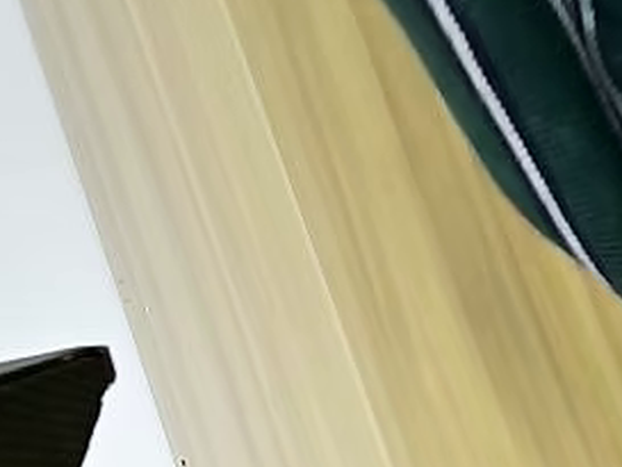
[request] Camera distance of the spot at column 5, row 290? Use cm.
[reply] About 56.1 cm
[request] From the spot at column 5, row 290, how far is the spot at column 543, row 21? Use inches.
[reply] About 21.2 in
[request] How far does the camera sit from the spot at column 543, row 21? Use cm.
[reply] About 9.4 cm
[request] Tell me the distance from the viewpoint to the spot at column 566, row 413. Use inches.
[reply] About 5.3 in
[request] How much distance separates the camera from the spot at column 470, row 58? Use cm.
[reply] About 10.1 cm
